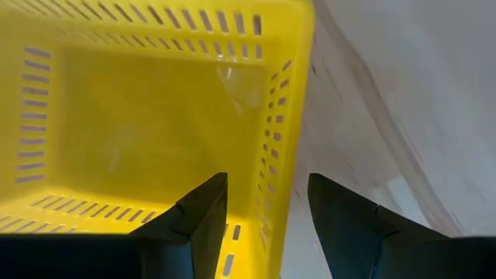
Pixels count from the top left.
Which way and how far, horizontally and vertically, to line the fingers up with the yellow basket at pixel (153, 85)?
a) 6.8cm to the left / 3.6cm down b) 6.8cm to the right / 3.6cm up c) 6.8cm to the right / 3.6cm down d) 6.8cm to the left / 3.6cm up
d) 6.8cm to the left / 3.6cm up
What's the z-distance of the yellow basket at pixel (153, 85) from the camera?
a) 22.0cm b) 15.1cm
b) 15.1cm
